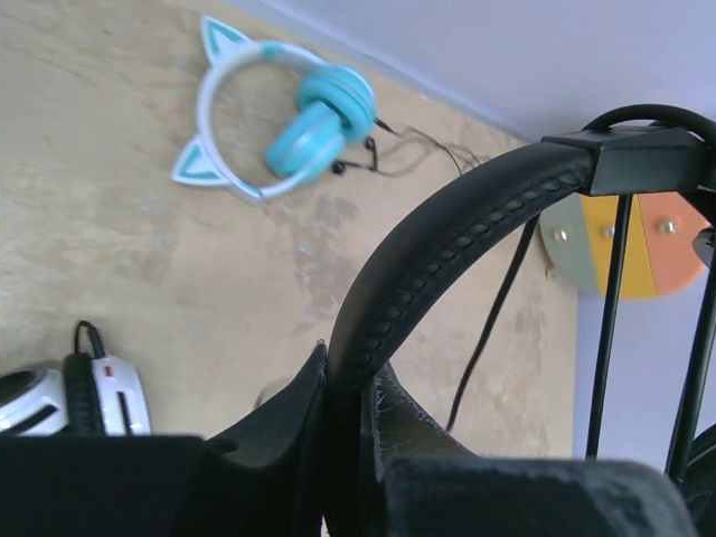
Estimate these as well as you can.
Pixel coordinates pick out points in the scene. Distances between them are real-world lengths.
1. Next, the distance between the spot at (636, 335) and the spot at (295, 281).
25.0 in
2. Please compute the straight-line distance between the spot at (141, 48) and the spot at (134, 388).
12.3 in
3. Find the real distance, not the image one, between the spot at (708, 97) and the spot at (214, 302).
27.9 in
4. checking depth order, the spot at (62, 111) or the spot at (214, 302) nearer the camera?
the spot at (62, 111)
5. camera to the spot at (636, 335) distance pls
32.3 in
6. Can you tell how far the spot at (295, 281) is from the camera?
21.3 in
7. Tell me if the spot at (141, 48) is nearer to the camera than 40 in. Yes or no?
yes
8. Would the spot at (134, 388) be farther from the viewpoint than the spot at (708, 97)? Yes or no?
no
